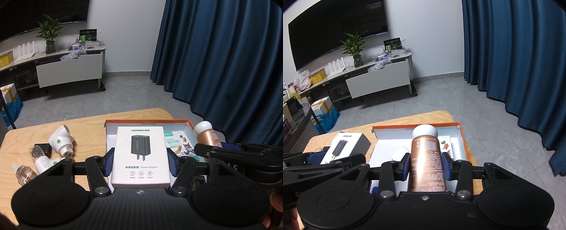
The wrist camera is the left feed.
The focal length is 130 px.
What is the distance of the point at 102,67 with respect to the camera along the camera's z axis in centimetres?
113.8

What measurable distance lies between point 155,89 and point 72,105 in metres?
0.94

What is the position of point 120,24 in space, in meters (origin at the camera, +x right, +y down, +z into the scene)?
(-0.241, -1.101, 1.190)

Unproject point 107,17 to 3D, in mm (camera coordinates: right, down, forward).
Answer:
(-373, -1136, 1083)

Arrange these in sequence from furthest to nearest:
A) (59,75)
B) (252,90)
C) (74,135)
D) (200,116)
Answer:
(200,116) > (59,75) > (252,90) > (74,135)

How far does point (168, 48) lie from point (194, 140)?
1.35m

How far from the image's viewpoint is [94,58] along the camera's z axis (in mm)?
972

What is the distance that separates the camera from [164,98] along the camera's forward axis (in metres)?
1.36

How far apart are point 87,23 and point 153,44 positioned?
86.9 centimetres

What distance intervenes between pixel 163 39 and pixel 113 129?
1.43 metres

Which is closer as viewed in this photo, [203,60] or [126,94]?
[203,60]

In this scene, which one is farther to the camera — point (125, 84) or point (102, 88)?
point (125, 84)

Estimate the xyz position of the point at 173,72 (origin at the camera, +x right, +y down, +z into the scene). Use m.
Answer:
(0.350, -0.529, 1.349)

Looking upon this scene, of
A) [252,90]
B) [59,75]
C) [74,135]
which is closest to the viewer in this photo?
[74,135]

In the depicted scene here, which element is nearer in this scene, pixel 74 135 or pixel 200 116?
pixel 74 135

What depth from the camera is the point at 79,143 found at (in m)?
0.29

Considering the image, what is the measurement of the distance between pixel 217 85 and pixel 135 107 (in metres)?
0.73

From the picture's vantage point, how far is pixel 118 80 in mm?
1557

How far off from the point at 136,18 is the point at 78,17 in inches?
26.02

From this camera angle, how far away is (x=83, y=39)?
108.8 centimetres

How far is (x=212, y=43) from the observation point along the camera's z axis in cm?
85.3

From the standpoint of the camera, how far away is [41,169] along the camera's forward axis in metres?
0.17

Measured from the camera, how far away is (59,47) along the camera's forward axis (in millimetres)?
1076
